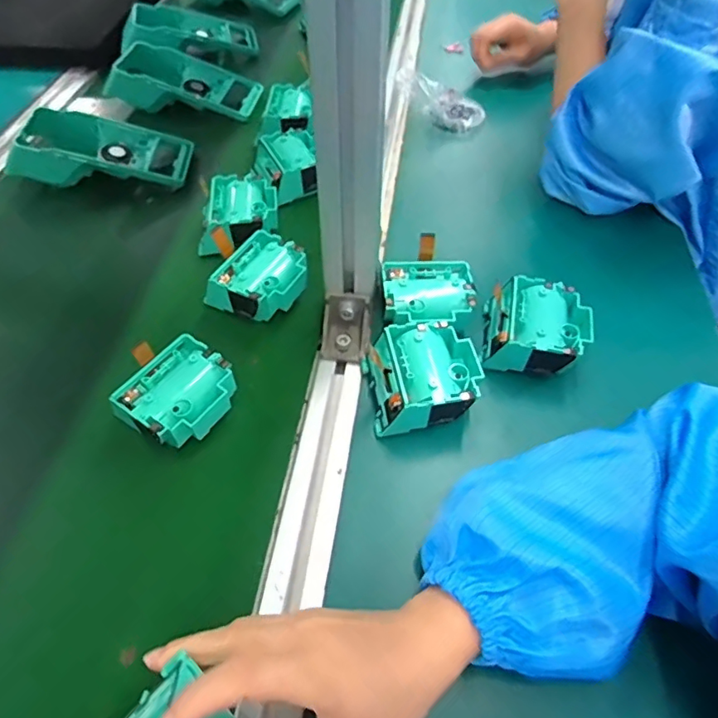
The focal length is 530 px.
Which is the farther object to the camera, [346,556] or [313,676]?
[346,556]

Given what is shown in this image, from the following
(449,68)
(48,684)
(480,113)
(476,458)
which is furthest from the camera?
(449,68)

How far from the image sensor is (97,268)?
21.76 inches

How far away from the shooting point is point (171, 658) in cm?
25.5

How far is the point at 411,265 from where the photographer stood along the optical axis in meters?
0.45

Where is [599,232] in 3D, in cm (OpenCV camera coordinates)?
(25.1, -13.2, 54.8)

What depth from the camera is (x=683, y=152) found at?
430 millimetres

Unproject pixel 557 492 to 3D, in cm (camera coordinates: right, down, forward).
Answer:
(11.6, 7.8, 30.9)

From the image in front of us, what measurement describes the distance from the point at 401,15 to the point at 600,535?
0.88 meters

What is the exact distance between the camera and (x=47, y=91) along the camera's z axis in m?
0.73

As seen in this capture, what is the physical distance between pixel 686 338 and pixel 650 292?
0.197 ft

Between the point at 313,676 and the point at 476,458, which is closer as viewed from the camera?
the point at 313,676

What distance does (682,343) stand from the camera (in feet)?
1.61

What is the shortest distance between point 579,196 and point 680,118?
0.12 metres

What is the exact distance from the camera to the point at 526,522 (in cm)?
29.0

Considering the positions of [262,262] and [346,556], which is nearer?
[346,556]

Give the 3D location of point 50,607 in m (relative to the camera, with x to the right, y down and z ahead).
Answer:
(-0.195, 0.157, 0.332)

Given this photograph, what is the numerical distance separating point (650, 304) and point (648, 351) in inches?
1.83

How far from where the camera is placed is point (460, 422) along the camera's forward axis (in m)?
0.40

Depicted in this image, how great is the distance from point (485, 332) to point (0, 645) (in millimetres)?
394

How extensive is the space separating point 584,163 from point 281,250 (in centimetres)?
29.5

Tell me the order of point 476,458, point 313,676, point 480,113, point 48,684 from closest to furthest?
point 313,676 → point 48,684 → point 476,458 → point 480,113

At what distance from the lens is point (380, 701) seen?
239mm
